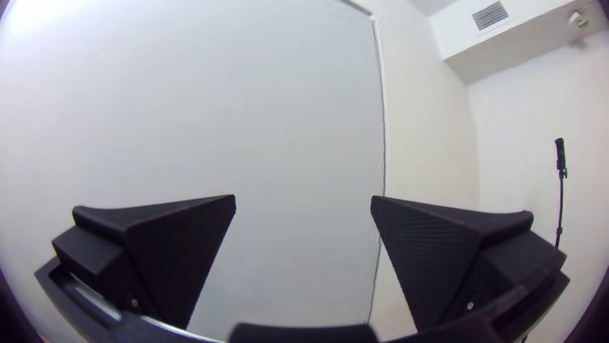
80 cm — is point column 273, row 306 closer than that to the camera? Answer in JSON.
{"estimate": true}
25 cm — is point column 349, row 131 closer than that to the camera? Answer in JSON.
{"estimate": false}
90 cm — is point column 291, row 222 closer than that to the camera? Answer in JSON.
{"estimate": true}
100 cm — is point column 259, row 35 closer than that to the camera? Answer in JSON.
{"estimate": true}
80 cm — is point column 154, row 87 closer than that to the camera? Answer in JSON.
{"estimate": true}
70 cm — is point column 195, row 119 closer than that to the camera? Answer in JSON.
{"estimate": true}
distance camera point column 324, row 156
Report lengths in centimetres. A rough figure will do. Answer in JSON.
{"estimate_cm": 54}
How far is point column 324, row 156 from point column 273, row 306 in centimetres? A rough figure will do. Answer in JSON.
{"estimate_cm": 40}
